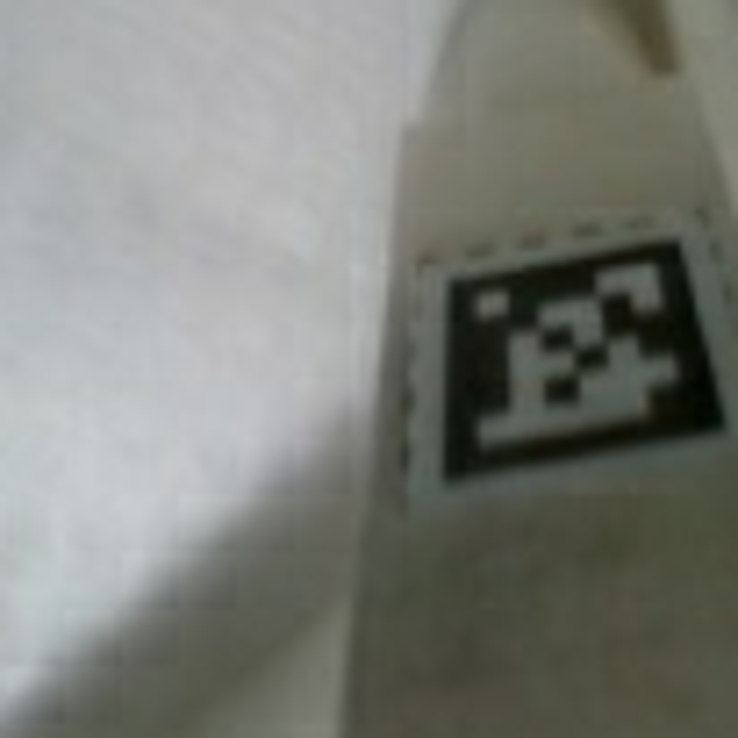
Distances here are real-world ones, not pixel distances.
Give me the direct distance from the spot at (x=89, y=734) to the spot at (x=225, y=533). A rough figure will do.
1 inch
Camera-to-spot at (x=340, y=490) range?
[A] 3 inches [B] 6 inches
B
What distance is the spot at (x=89, y=218) from the camera at?
[A] 6 inches [B] 17 inches [C] 10 inches [D] 4 inches
A
Is the spot at (x=591, y=3) or is the spot at (x=218, y=598) the farther one from the camera?
[A] the spot at (x=591, y=3) [B] the spot at (x=218, y=598)
B
